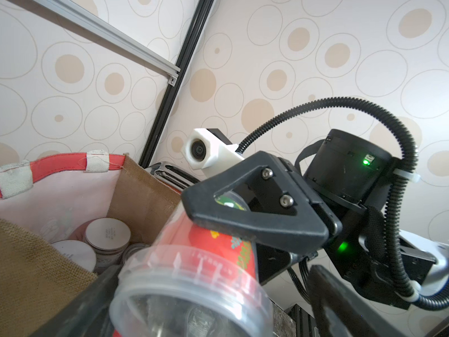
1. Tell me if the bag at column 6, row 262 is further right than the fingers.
no
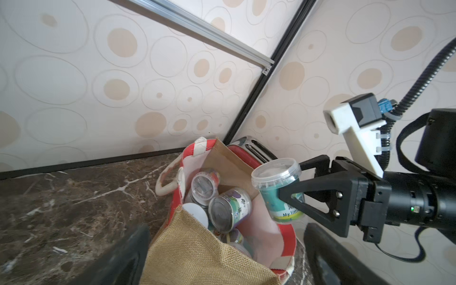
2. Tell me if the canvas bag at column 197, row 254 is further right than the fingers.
no
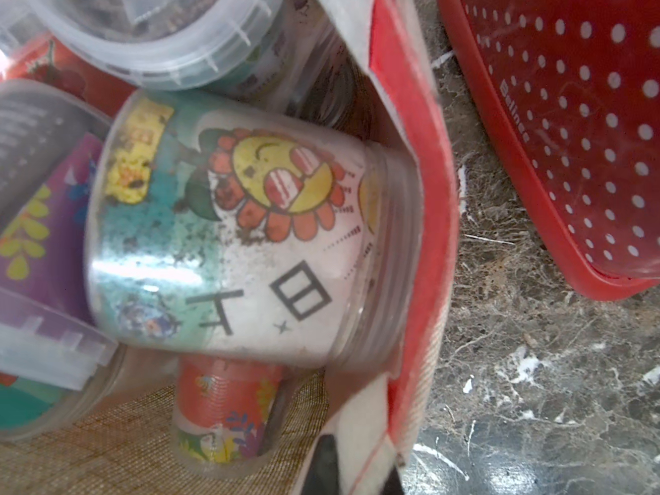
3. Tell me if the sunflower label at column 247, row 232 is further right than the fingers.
no
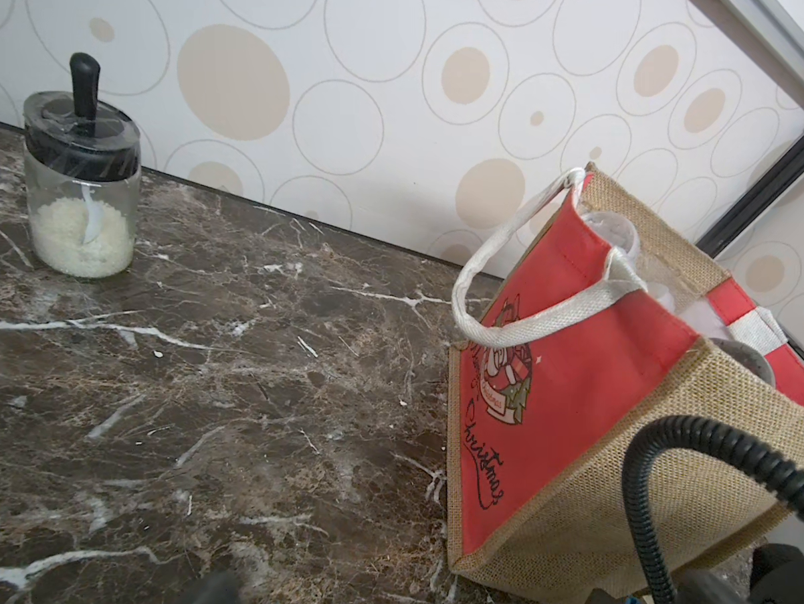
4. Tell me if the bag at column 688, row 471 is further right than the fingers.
yes
